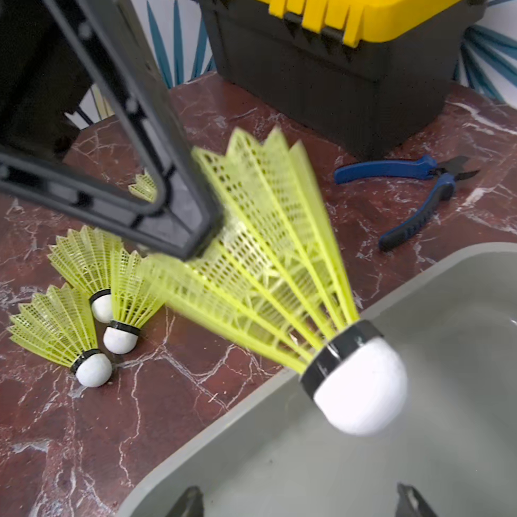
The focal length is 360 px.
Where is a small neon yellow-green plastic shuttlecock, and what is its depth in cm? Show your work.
Location: (265, 288)
Edge pixels: (197, 149), (309, 395)
Size in the image = √((309 − 197)² + (395 − 149)²) = 270 px
True size ≈ 6.7 cm
Distance = focal length × true size / size in the image = 360 × 6.7 / 270 = 8.9 cm
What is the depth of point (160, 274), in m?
0.101
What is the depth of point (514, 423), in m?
0.251
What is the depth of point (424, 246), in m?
0.348
